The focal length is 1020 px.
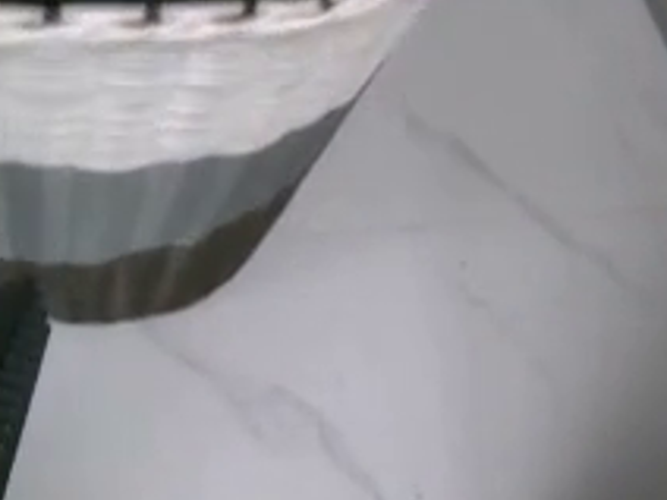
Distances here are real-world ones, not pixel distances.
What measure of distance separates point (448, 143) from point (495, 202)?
79mm

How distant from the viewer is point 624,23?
1262mm

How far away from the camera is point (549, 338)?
1.008 m

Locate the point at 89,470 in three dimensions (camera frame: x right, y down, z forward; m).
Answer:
(-0.188, 0.171, 0.777)

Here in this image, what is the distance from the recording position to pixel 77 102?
1.541ft

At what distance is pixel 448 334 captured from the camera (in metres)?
0.960

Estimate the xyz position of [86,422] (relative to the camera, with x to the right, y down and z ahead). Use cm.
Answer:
(-19.3, 13.6, 79.1)

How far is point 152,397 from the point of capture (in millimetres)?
820

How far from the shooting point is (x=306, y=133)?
59.7 cm

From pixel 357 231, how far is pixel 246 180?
35.4 cm

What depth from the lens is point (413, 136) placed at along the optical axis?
1046 millimetres

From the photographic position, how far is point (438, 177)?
103.6 cm

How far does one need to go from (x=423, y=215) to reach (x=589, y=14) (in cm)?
41.0

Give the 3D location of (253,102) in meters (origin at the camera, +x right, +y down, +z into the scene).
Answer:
(-0.039, -0.072, 0.509)

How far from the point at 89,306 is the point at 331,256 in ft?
0.836

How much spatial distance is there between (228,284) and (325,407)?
5.37 inches

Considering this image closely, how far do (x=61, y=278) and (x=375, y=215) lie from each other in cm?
36.8

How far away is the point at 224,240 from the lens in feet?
2.408
